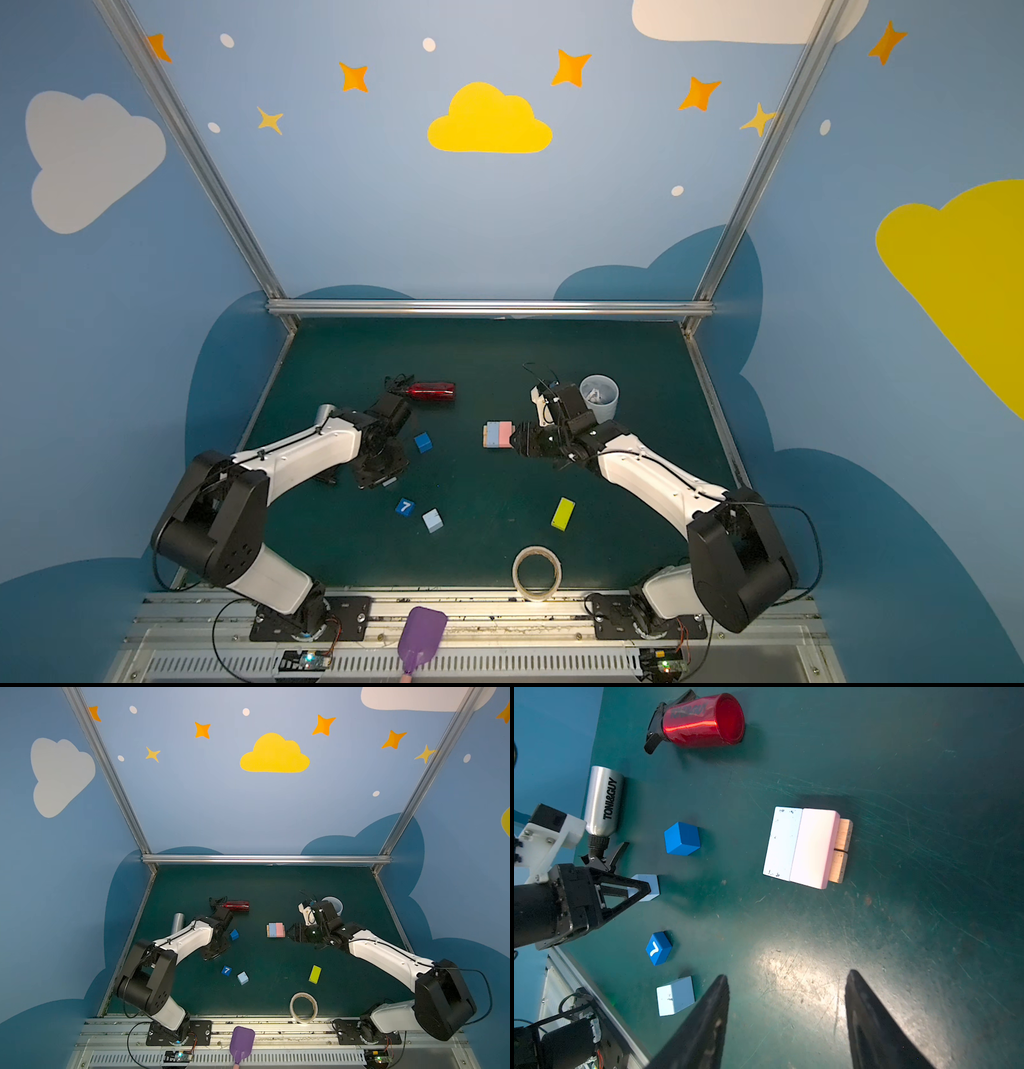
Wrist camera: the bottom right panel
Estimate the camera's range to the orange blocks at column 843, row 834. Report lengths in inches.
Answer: Around 7.1 in.
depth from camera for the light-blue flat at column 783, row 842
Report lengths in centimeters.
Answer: I'd estimate 19.2 cm.
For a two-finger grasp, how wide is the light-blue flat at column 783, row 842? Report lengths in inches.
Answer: 1.1 in, roughly.
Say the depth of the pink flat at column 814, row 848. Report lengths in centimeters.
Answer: Around 17.7 cm.
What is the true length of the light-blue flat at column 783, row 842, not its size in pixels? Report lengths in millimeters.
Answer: It's about 60 mm long.
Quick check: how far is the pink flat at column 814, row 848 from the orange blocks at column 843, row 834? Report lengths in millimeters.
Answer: It comes to 27 mm.
